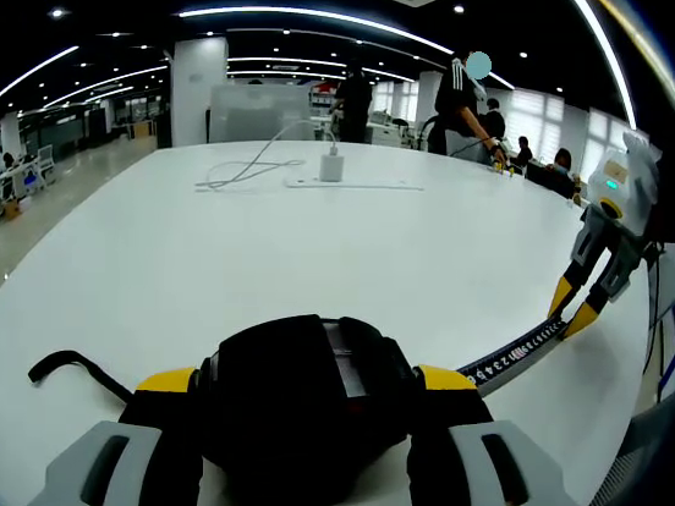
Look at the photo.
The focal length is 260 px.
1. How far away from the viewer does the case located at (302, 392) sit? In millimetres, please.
about 63 millimetres
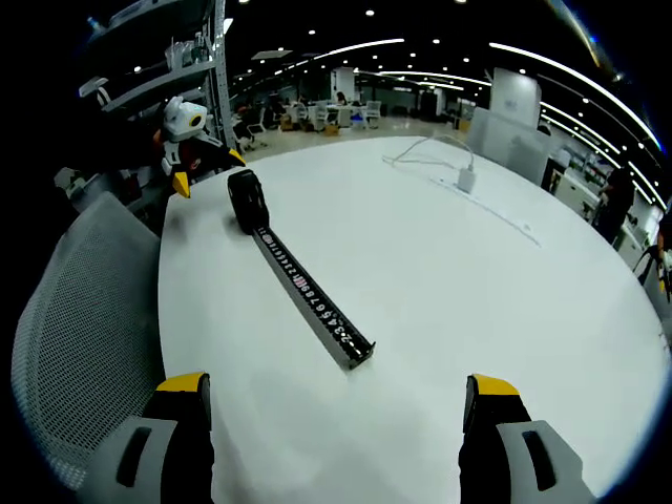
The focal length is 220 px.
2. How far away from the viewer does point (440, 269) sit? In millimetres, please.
about 260 millimetres
